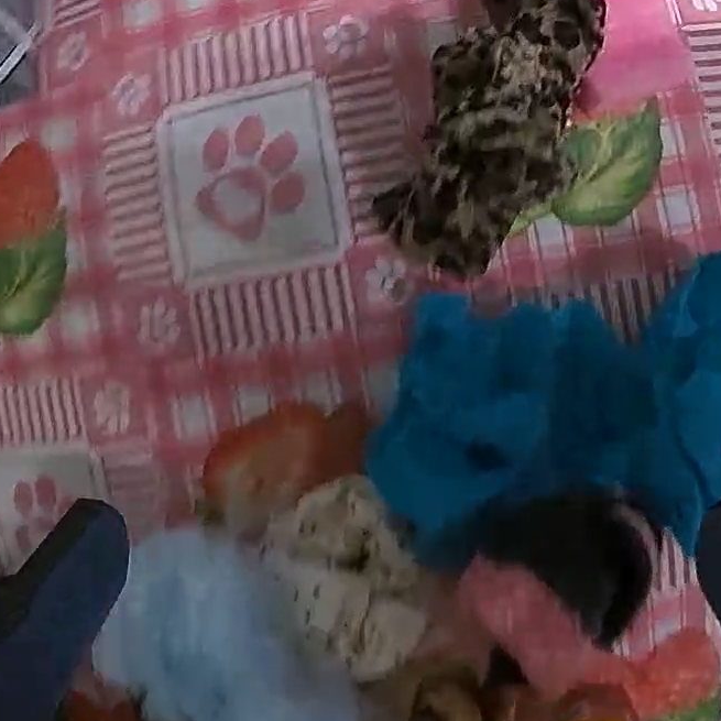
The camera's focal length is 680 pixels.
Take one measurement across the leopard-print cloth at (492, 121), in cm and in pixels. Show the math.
True span ≈ 4.2 cm
Endpoints: (431, 95), (567, 153)
Span in pixels = sqrt((567 - 431)^2 + (153 - 95)^2) = 148 px
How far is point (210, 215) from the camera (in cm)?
25.3
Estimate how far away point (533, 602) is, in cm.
16.9
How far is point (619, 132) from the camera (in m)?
0.24
